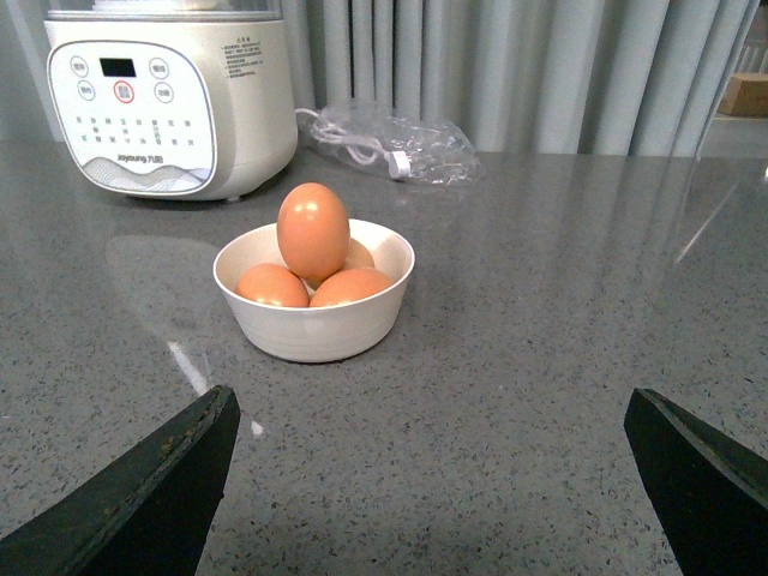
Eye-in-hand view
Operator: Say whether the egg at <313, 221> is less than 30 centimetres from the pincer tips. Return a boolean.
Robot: true
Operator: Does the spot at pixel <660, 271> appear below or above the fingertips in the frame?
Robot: above
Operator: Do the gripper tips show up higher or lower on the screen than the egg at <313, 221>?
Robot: lower
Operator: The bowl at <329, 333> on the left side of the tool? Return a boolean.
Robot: true
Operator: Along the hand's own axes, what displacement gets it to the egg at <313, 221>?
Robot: left by 4.8 centimetres / down by 2.8 centimetres / forward by 17.2 centimetres
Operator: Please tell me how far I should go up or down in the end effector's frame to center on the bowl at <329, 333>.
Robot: down by 7.4 centimetres
